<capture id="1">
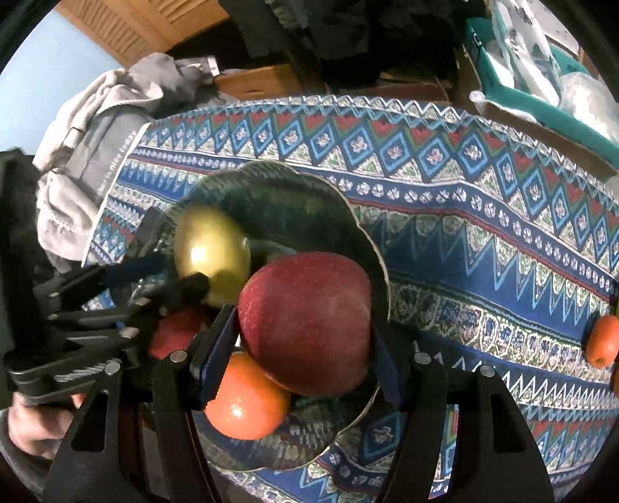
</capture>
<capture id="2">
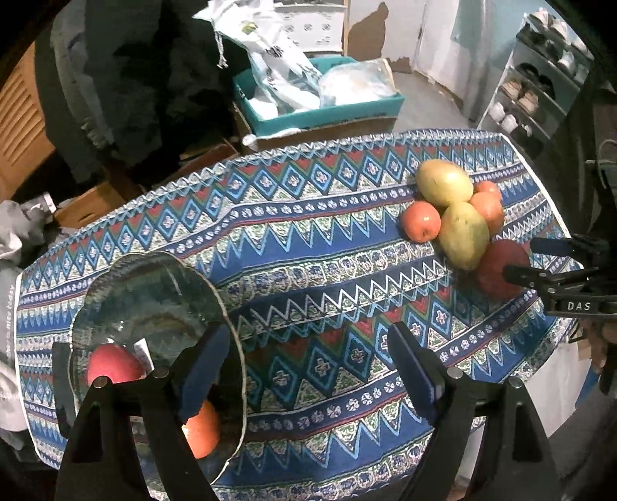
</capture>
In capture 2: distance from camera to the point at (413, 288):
236 mm.
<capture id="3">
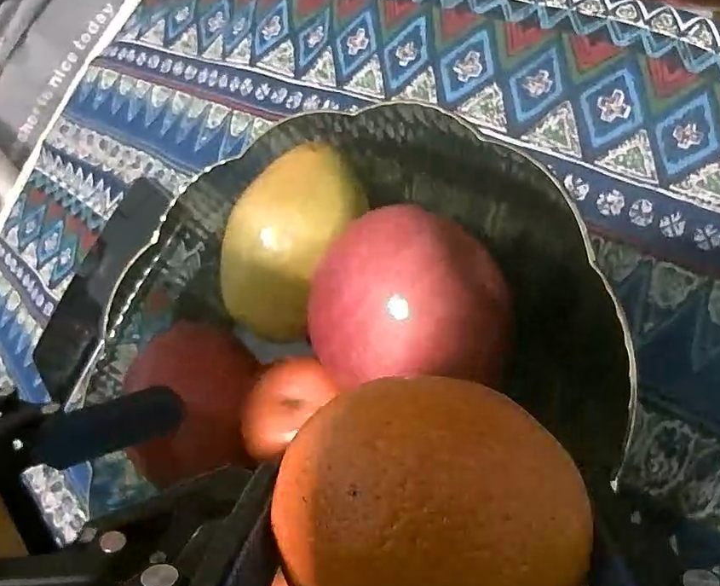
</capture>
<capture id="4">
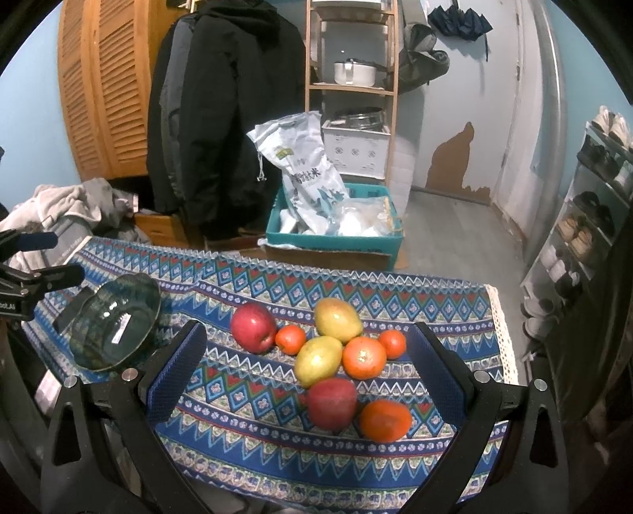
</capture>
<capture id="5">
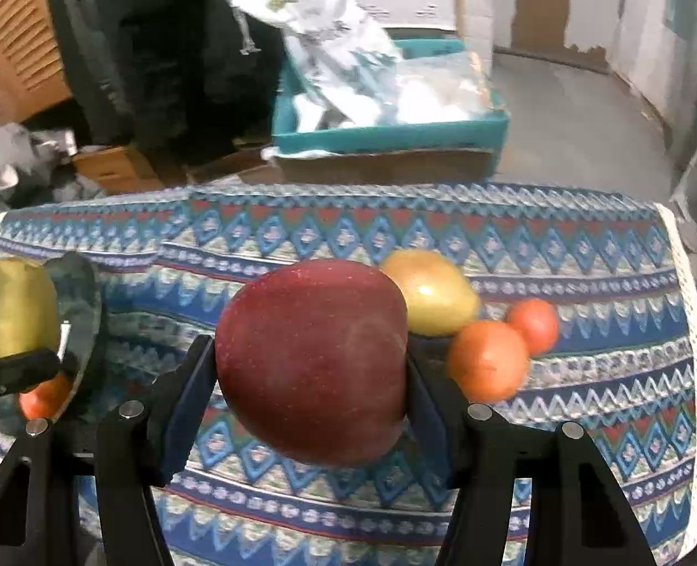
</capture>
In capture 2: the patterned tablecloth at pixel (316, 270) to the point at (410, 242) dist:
122 mm.
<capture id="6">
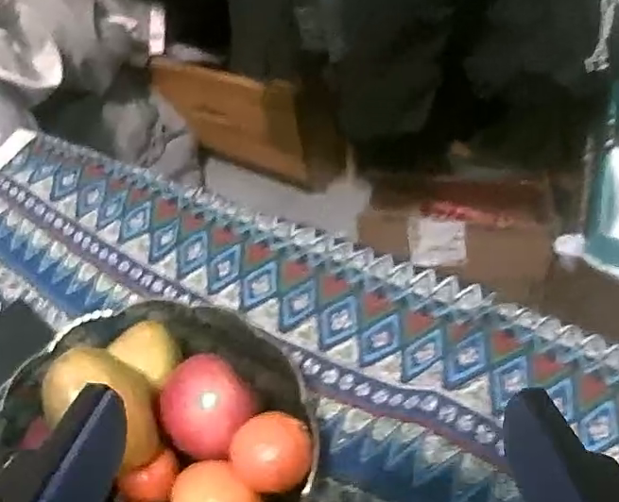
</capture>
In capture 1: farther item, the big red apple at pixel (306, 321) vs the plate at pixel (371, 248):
The plate.
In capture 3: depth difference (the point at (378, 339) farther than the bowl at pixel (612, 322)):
22 mm.
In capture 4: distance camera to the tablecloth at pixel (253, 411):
283 mm.
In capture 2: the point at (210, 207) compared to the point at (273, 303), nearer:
The point at (273, 303).
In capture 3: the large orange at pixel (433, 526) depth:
73 mm.
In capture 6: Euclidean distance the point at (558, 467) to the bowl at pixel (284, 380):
283 mm.
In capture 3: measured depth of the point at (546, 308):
159 mm.
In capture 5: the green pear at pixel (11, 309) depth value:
105 mm.
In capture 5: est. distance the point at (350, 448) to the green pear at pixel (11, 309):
166 mm.
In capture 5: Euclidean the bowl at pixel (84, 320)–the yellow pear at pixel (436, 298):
385 mm.
